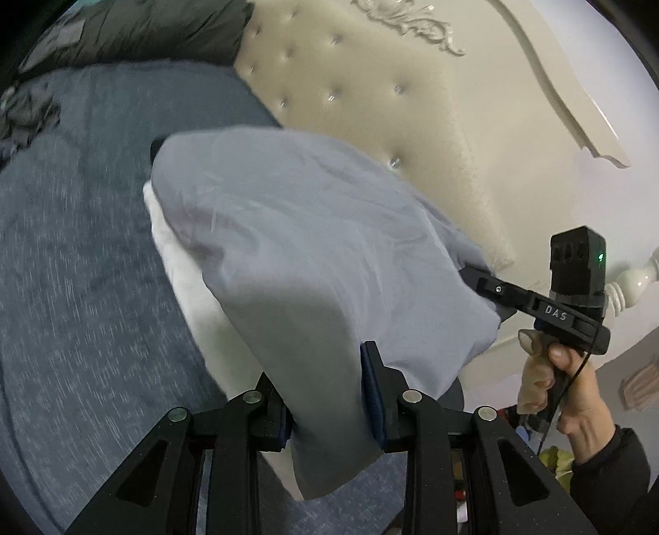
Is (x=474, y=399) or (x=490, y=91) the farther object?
(x=474, y=399)

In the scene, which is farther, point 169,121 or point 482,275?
point 169,121

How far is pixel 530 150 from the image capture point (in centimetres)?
26.9

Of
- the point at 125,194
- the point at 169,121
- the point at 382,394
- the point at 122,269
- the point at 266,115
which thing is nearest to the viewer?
the point at 382,394

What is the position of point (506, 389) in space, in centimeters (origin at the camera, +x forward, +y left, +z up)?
(48.5, -45.1, -28.5)

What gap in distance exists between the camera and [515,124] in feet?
0.873

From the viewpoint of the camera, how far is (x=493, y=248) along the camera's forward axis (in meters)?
0.356

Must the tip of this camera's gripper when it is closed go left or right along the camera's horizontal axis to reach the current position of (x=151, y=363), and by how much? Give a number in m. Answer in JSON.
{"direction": "left", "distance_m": 0.166}

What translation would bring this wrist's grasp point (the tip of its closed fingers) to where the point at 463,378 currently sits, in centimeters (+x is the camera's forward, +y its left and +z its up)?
(32.3, -28.5, -18.1)

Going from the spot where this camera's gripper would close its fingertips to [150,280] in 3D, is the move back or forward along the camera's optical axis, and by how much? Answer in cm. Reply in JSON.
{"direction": "forward", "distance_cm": 8.7}

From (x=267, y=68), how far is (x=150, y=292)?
0.602m

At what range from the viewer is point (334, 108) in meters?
0.422

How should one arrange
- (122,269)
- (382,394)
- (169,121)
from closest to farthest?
(382,394) → (122,269) → (169,121)

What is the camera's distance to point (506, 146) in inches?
11.50

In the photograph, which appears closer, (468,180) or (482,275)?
(482,275)

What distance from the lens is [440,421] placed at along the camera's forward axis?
0.202 ft

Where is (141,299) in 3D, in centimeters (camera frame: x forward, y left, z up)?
(20.3, 19.0, -2.2)

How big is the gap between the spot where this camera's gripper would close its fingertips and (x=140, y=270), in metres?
0.223

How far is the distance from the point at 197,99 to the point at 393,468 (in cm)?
75.1

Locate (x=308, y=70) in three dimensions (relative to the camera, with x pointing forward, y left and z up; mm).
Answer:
(414, 48, 453)

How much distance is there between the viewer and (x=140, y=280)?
21.0 cm

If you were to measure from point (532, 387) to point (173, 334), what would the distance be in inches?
15.89

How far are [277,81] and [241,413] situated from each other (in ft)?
2.158

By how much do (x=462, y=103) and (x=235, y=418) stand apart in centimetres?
47.9

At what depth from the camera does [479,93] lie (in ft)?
0.911

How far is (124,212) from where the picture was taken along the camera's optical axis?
0.739 ft

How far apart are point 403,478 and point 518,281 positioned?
368mm
